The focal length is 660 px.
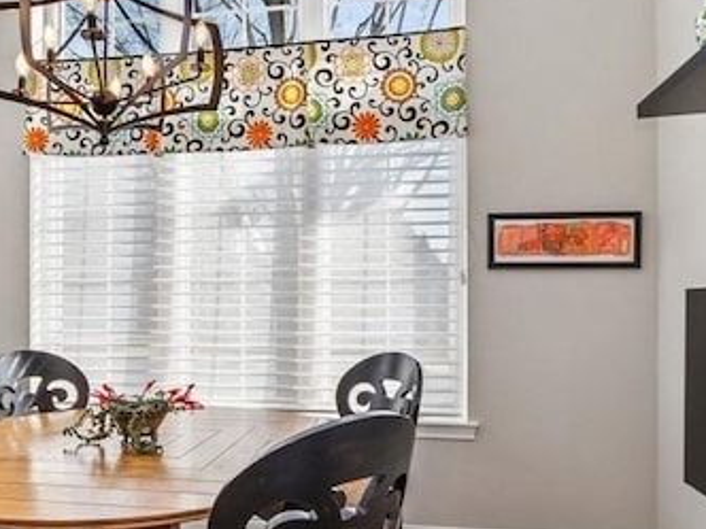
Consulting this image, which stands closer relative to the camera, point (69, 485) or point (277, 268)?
point (69, 485)

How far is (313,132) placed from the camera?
3327 mm

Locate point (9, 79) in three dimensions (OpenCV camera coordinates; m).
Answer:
(-1.98, -1.07, 3.65)

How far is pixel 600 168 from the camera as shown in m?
3.24

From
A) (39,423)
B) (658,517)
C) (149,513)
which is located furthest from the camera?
(658,517)

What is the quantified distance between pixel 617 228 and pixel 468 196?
0.69m

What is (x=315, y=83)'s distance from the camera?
3339 mm

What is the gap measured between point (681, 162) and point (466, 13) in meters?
1.22

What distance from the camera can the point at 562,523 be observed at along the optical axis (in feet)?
10.5

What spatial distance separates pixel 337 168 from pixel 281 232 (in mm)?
431

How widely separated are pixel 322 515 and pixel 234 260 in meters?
2.35

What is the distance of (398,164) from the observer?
11.0 feet

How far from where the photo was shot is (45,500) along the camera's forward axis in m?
1.46

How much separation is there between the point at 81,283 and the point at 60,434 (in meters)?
1.51

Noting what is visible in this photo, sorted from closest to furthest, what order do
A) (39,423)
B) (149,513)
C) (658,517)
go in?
1. (149,513)
2. (39,423)
3. (658,517)

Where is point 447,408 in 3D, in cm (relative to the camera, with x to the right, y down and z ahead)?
(45, 72, 330)

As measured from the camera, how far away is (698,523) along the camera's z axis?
2758 millimetres

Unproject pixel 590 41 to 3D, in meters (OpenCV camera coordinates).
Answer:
(1.10, -1.05, 3.28)

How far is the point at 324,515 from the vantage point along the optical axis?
3.93 ft

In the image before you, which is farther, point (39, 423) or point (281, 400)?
point (281, 400)

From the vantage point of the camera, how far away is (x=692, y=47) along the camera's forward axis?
2.82 m

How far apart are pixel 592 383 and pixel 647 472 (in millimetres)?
473
